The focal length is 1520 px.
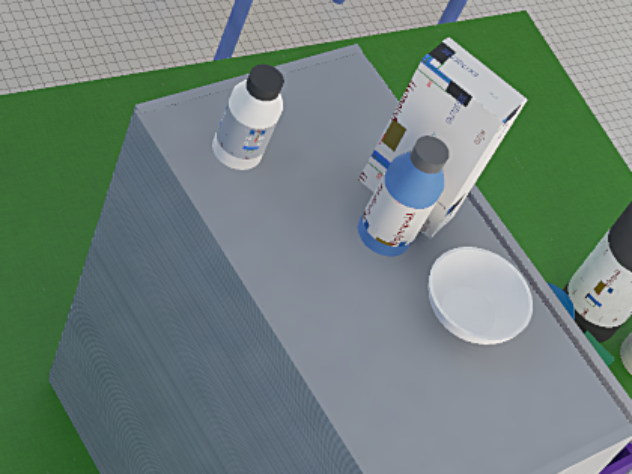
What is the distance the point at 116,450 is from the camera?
1.596 meters

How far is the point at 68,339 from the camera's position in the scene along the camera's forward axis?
1.617 meters

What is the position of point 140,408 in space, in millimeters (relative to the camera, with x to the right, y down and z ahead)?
(-175, 171, 1512)

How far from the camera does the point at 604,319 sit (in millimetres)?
1927

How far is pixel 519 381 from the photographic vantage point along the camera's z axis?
128.8cm

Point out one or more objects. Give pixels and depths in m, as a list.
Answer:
- bottle (405, 197): 1.261 m
- box (450, 116): 1.252 m
- bowl (479, 295): 1.324 m

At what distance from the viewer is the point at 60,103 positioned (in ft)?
6.352

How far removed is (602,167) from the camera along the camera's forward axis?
7.100 ft

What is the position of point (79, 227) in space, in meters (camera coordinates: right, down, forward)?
(-0.287, -0.011, 1.833)

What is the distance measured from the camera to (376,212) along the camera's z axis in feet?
4.244

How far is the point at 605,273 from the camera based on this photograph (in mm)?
1876
